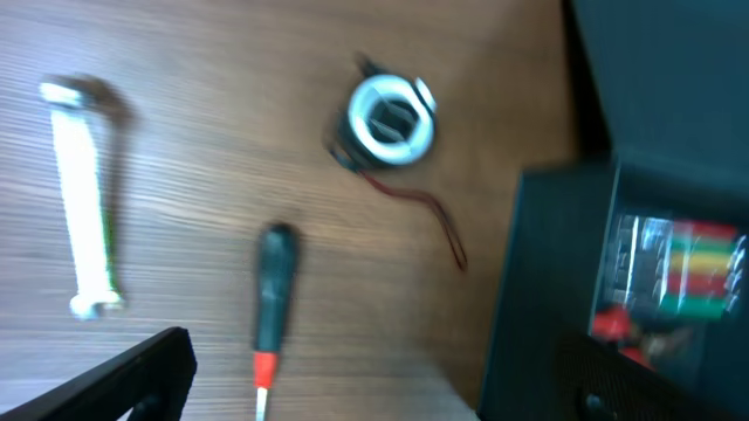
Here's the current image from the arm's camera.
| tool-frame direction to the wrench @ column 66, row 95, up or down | up |
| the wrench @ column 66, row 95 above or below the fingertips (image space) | above |
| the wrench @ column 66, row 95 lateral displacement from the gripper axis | left 14.9 cm |
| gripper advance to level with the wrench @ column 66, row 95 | 11.7 cm |
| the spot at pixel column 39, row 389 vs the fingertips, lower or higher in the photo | lower |
